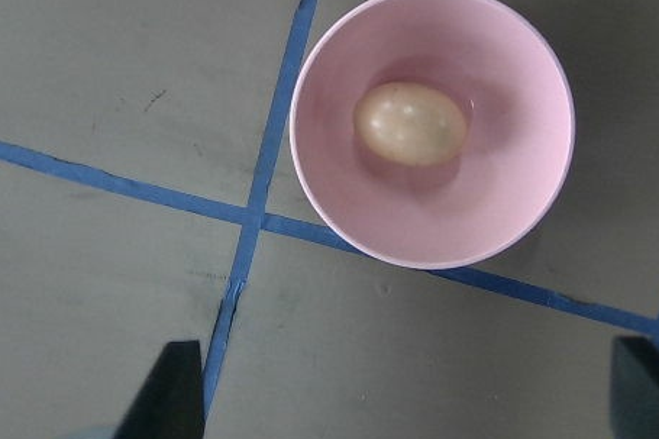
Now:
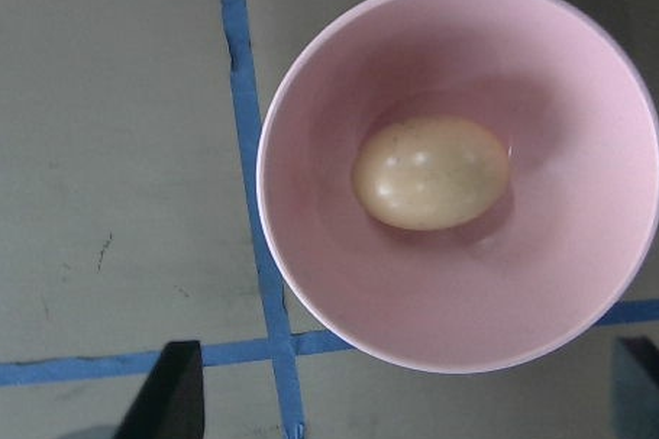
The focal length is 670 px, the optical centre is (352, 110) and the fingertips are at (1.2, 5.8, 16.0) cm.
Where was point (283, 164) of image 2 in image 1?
[314, 82]
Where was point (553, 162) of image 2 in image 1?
[495, 154]
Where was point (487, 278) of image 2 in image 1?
[419, 216]
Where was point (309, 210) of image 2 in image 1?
[317, 123]
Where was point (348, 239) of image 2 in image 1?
[335, 153]
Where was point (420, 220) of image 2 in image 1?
[392, 152]
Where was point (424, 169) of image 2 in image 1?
[408, 117]
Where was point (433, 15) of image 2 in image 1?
[454, 16]
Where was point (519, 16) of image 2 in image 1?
[510, 40]
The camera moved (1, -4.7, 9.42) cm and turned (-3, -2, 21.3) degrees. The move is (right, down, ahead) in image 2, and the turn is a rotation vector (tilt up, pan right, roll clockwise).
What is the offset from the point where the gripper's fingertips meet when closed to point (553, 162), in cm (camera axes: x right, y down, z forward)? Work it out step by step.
Same point in image 1: (495, 154)
Lens distortion: small
Without the rotation = (495, 154) rotated by (3, 2, -21.3) degrees = (519, 60)
Disparity in y = 60 - 162 = -102 px
Pixels from centre = 60 - 110 = -50 px
Depth = (focal length · move down - pixels from centre · move ahead) / disparity = (670 · (-4.7) - (-50) · 9.42) / (-102) = (-3149 - (-471)) / (-102) = -2678 / (-102) = 26.3 cm
Right of the camera = (x - centre x) · depth / focal length = (553 - 352) · 26.3 / 670 = 7.9 cm
Down from the camera = (y - centre y) · depth / focal length = (162 - 110) · 26.3 / 670 = 2.0 cm
From the fingertips = (right, down, depth) - fingertips = (7.9, 2.0, 26.3) - (1.2, 5.8, 16.0) = (6.7, -3.8, 10.3) cm
Between the fingers? no
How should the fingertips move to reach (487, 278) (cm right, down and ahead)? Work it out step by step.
Same point in image 1: (419, 216)
Lens distortion: small
Without the rotation = (419, 216) rotated by (3, 2, -21.3) degrees = (469, 146)
Disparity in y = 146 - 278 = -132 px
Pixels from centre = 146 - 110 = 36 px
Depth = (focal length · move down - pixels from centre · move ahead) / disparity = (670 · (-4.7) - 36 · 9.42) / (-132) = (-3149 - 339.12) / (-132) = -3488.12 / (-132) = 26.4 cm
Right of the camera = (x - centre x) · depth / focal length = (487 - 352) · 26.4 / 670 = 5.3 cm
Down from the camera = (y - centre y) · depth / focal length = (278 - 110) · 26.4 / 670 = 6.6 cm
From the fingertips = (right, down, depth) - fingertips = (5.3, 6.6, 26.4) - (1.2, 5.8, 16.0) = (4.1, 0.8, 10.4) cm
Between the fingers? no
